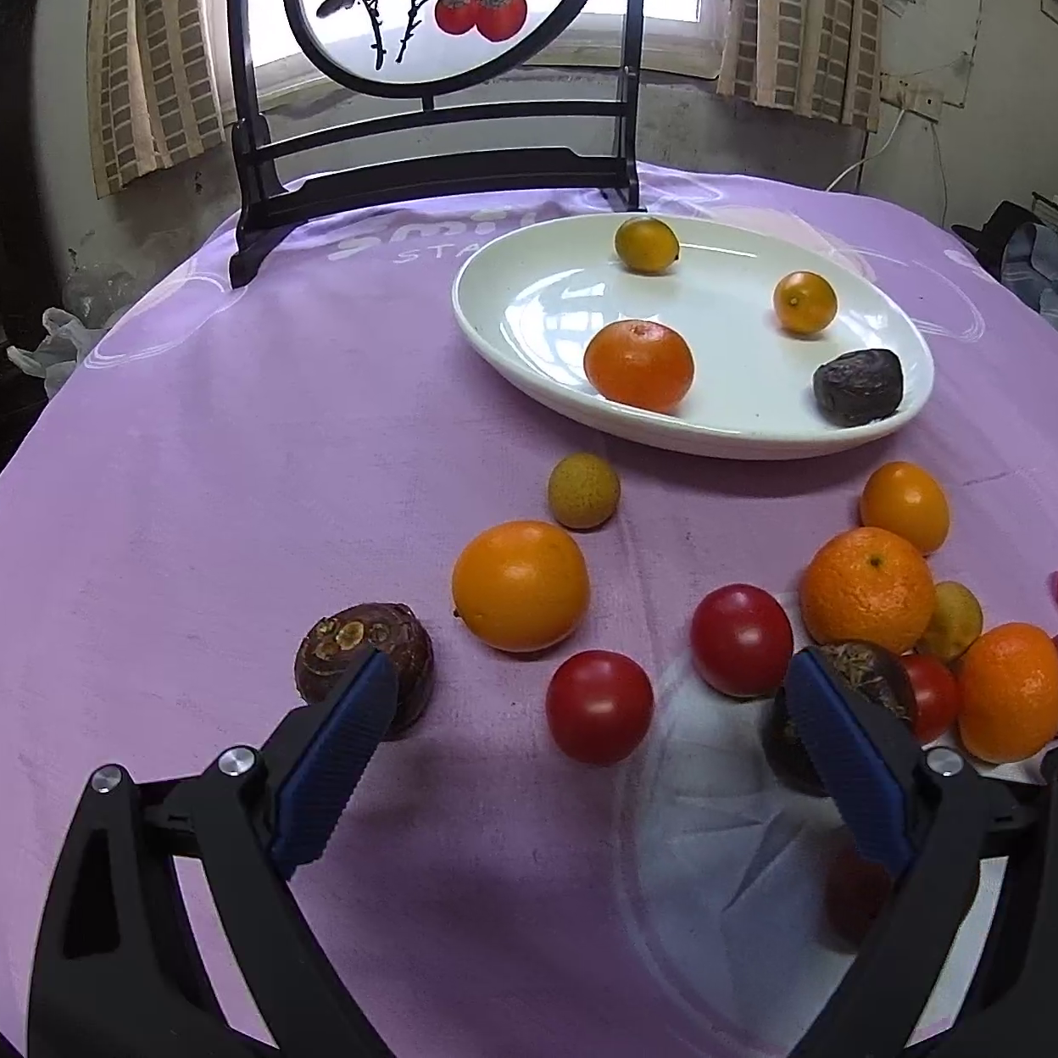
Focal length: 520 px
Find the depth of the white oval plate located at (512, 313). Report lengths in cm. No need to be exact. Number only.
26
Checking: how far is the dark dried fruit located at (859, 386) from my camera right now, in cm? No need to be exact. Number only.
20
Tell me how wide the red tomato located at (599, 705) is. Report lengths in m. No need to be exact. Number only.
0.03
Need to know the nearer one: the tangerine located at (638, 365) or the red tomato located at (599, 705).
red tomato
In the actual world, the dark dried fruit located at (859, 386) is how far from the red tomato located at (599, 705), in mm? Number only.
175
